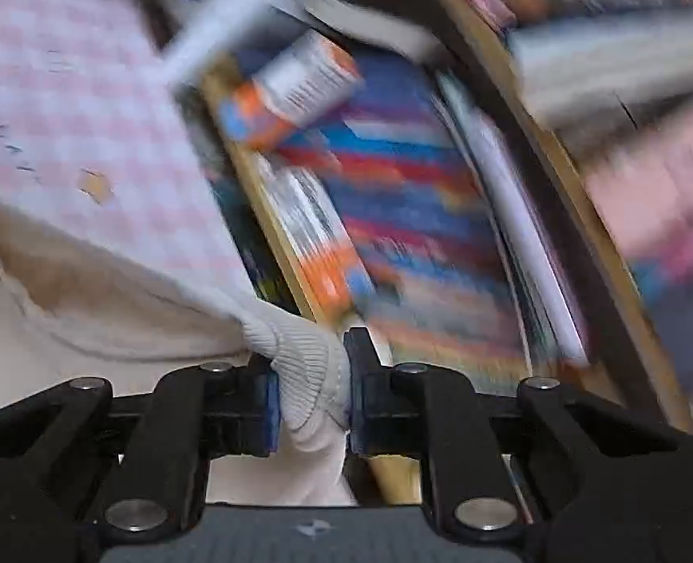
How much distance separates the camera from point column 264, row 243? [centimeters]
Around 62.5 cm
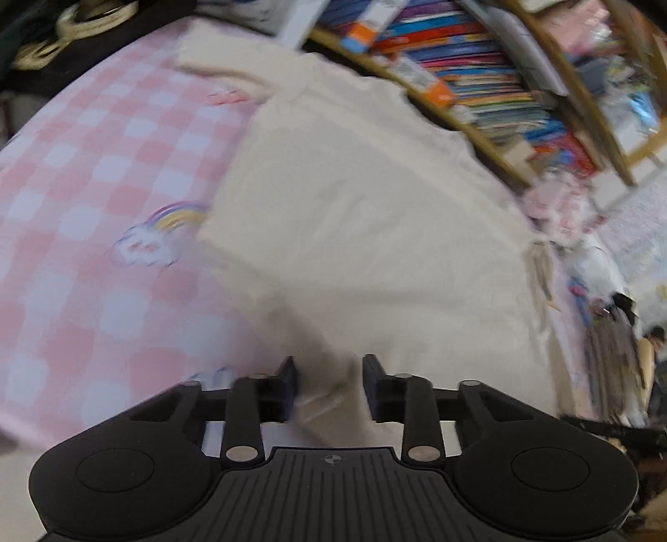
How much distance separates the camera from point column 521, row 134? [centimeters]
Around 59.1 cm
